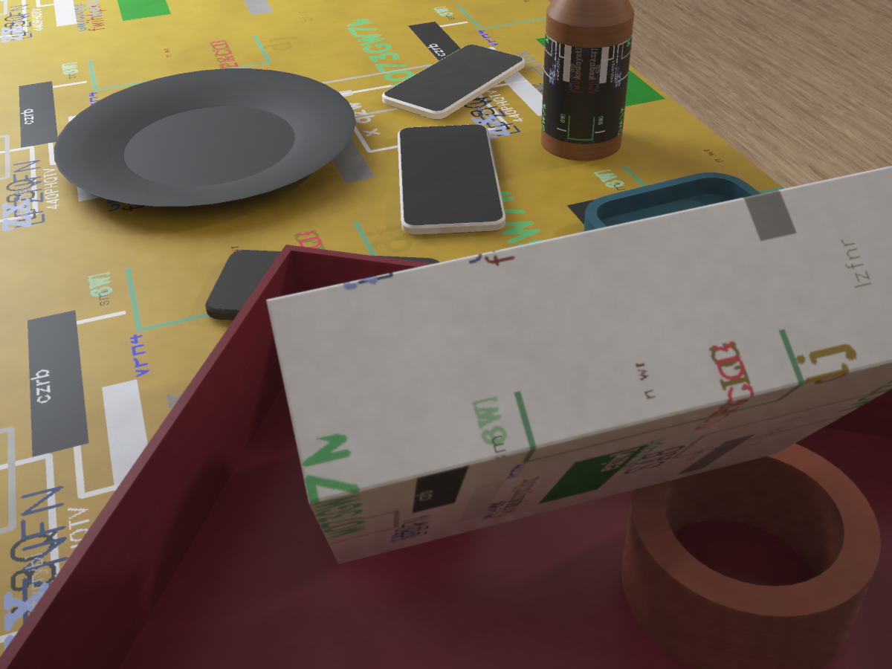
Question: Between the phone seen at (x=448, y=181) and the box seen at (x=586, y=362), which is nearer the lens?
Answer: box

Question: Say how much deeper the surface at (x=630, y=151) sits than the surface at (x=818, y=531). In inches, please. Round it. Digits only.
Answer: 13

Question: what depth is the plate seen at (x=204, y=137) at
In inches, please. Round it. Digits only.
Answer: 32

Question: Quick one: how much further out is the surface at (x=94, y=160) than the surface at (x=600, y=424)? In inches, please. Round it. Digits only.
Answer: 19

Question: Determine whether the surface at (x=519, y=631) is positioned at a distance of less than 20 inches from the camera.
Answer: yes

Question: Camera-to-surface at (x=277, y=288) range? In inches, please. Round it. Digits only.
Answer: 21

